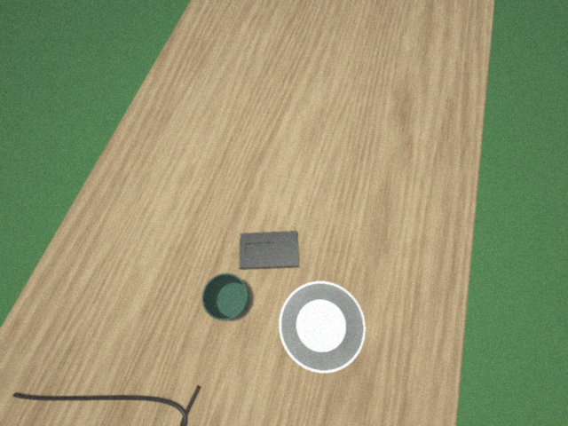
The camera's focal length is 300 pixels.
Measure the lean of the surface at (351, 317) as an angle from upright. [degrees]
36
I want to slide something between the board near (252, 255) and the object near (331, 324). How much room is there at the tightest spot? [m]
0.038
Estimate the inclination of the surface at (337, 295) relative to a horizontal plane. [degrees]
57
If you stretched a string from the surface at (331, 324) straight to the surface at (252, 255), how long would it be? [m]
0.142
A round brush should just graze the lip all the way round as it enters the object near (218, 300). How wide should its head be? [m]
0.054
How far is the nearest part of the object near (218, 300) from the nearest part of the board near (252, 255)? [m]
0.016
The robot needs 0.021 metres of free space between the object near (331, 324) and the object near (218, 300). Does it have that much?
Yes.
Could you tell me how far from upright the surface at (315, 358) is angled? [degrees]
37
